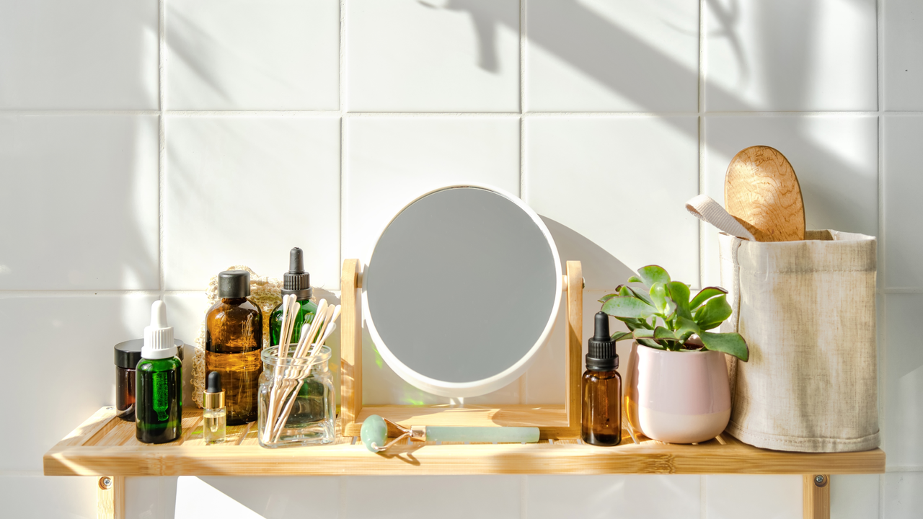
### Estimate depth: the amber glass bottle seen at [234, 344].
It's about 50.7 centimeters away.

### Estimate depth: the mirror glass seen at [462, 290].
It's about 50.9 centimeters away.

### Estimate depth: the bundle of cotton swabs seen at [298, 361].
It's about 47.0 centimeters away.

